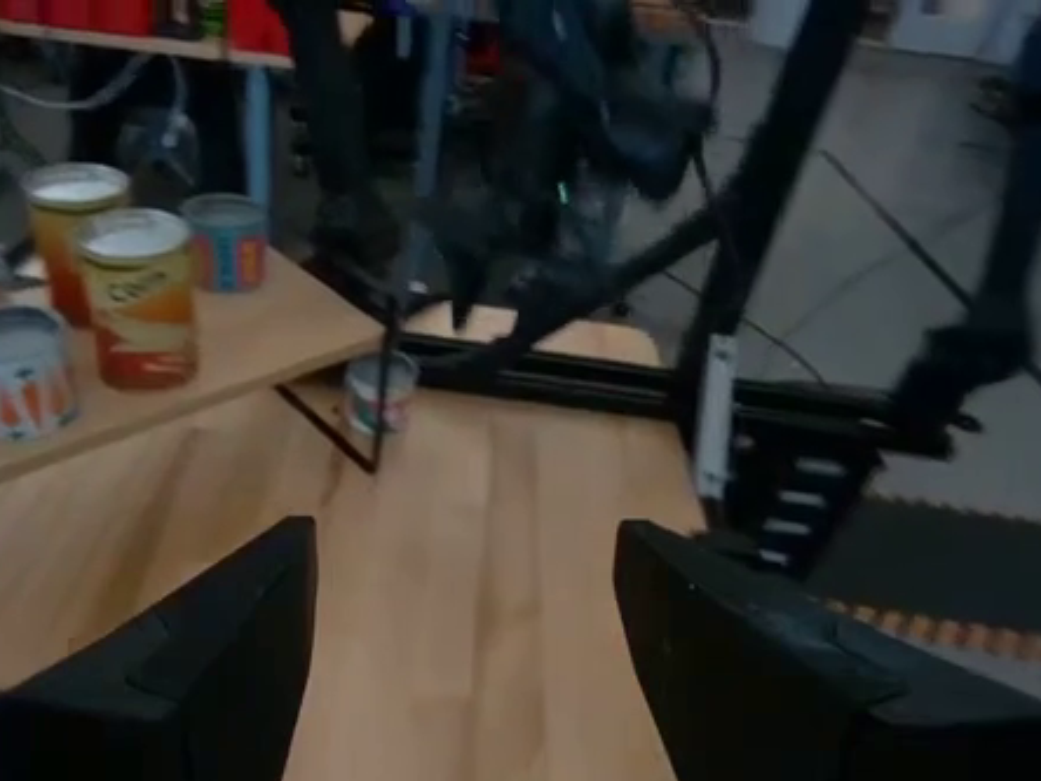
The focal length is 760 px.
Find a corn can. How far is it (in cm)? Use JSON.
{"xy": [137, 238], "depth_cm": 46.5}
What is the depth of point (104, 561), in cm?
57.9
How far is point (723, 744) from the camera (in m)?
0.078
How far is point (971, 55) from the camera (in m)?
4.743
